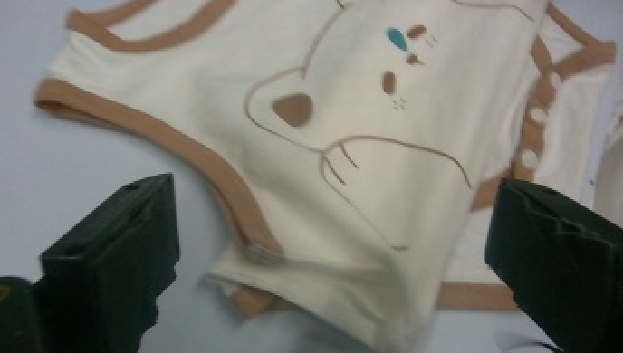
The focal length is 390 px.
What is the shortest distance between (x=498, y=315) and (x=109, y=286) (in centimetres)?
15.0

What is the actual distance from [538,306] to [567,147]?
145mm

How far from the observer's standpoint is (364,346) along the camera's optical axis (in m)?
0.151

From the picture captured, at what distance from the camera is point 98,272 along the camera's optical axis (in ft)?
0.200

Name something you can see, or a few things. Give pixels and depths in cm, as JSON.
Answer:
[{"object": "bodysuit", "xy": [312, 67], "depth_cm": 21.3}]

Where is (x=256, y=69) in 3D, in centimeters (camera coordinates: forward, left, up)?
(21.0, 3.0, 5.7)

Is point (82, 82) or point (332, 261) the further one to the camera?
point (82, 82)

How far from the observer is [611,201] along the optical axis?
21.9cm

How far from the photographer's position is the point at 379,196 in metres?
0.178

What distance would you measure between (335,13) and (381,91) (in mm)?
62

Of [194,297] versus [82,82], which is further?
[82,82]

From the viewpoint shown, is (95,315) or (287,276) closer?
(95,315)

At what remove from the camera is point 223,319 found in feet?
0.496

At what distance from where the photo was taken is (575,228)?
0.240 feet

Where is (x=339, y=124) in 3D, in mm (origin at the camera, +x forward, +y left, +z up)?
(196, -14, 26)

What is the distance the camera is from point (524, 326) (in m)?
0.158

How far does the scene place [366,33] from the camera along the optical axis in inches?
8.94

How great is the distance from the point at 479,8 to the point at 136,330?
0.830ft
